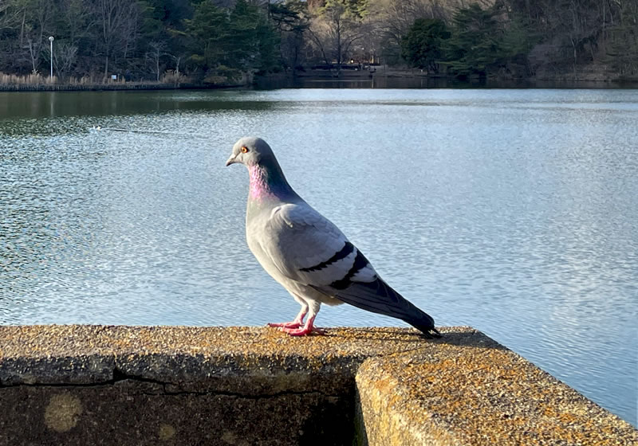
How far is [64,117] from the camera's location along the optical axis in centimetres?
2033

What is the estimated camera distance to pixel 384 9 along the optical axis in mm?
75938

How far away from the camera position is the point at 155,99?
3066 centimetres

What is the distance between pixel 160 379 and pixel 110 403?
13 cm

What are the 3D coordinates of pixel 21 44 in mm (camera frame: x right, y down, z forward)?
(-13764, -8273, 41812)

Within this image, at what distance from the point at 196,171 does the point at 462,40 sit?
48.7 m

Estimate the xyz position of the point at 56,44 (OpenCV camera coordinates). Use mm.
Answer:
(-12415, -8421, 42750)

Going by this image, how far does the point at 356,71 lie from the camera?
228ft

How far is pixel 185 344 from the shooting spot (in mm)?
2146

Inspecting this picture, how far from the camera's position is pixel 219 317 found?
4.85 m

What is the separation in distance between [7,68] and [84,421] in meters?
44.2

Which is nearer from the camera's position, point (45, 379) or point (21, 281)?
point (45, 379)

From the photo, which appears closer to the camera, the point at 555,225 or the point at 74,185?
the point at 555,225

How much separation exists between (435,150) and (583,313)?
882 centimetres

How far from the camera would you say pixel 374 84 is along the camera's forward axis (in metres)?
51.9

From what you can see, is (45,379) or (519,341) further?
(519,341)

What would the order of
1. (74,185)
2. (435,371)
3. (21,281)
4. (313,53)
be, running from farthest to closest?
(313,53) → (74,185) → (21,281) → (435,371)

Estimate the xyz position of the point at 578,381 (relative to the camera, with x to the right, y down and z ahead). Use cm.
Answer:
(114, 70, 399)

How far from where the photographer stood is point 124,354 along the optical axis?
205cm

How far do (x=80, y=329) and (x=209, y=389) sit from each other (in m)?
0.45

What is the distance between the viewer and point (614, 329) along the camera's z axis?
4676 mm

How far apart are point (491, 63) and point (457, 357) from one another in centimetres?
5678

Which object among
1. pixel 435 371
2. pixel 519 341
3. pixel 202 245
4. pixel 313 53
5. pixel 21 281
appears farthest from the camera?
pixel 313 53
